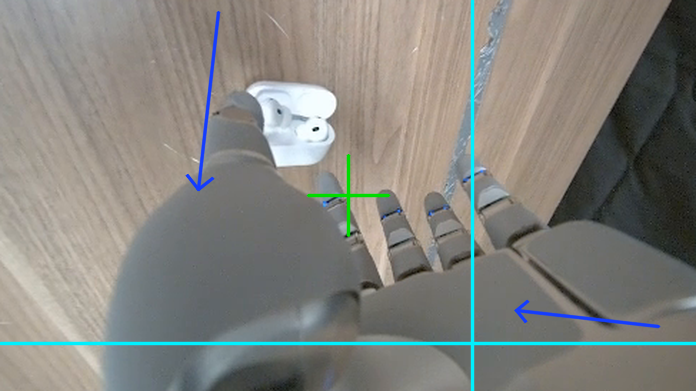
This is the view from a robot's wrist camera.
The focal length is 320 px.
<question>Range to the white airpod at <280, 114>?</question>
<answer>19.6 cm.</answer>
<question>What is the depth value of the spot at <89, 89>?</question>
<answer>16.7 cm.</answer>
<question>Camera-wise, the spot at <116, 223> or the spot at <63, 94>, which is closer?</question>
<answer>The spot at <63, 94>.</answer>
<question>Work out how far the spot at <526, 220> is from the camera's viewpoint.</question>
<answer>10.0 cm.</answer>
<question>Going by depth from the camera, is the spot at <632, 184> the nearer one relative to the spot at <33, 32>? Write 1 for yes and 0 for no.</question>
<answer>0</answer>
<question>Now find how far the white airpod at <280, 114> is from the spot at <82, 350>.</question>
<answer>23.6 cm.</answer>
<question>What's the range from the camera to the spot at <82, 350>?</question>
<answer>25.7 cm.</answer>
